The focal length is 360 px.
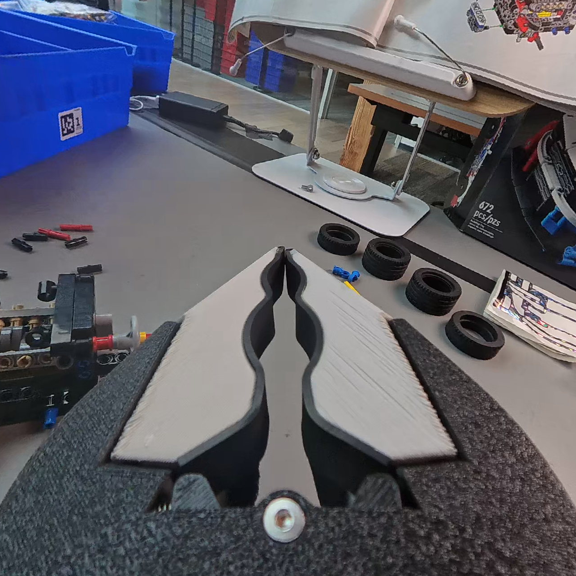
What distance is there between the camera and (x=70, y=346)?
15.9 cm

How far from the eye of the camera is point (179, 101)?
600 millimetres

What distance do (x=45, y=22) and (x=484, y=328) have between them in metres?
0.646

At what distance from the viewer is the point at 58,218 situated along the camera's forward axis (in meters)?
0.312

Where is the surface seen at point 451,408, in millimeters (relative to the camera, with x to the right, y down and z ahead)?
(33, 24, 73)

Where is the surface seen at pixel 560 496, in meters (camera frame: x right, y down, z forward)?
(0.044, 0.034, 0.058)

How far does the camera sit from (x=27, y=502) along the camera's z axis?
0.187 feet

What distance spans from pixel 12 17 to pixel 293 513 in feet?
2.246

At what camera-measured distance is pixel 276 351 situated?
243mm

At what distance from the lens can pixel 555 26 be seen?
320 millimetres

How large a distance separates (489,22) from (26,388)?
0.452 metres

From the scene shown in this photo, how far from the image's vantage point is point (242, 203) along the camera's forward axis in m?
0.412

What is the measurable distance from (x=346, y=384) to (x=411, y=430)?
15 mm

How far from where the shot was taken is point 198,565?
0.154 ft

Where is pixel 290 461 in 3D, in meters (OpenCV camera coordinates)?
(0.001, 0.090, 0.185)

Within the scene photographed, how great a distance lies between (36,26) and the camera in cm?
48.2
